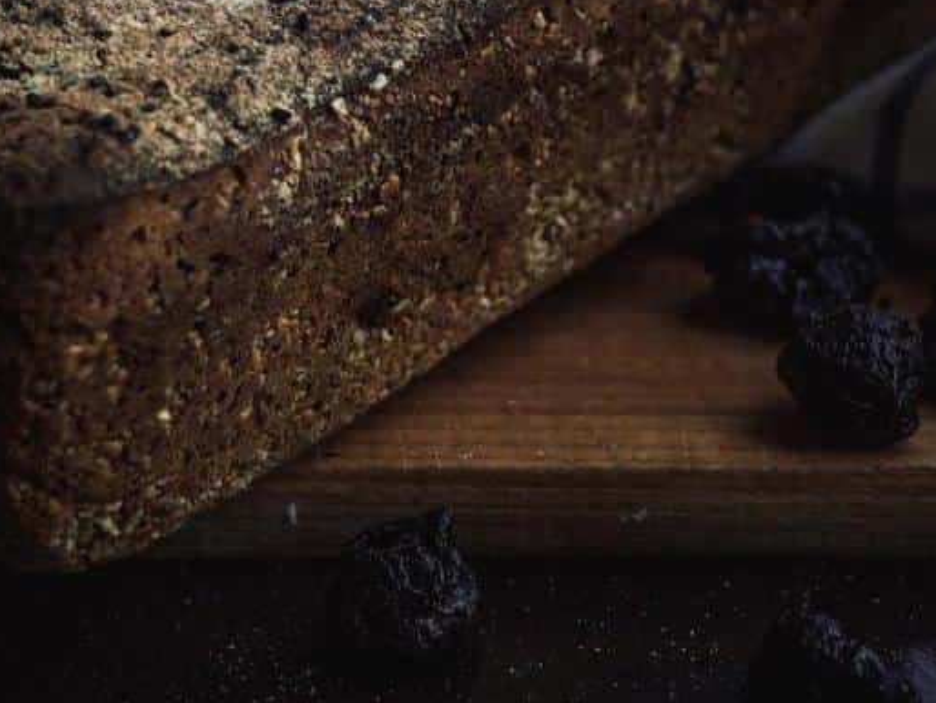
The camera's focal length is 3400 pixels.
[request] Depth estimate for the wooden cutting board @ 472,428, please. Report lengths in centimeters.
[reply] about 56.4 centimetres
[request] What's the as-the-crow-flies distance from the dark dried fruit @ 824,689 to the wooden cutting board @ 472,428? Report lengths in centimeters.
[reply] about 8.4 centimetres
